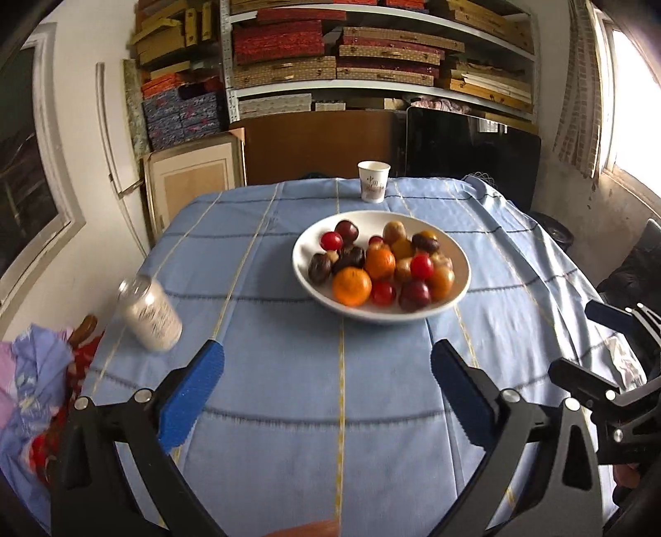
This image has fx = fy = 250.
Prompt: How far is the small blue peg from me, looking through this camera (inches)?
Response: Not in view

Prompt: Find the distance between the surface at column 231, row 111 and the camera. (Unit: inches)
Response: Approximately 43.8 inches

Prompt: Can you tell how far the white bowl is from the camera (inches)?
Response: Approximately 13.3 inches

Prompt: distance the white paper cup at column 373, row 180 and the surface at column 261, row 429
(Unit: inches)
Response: Approximately 19.9 inches

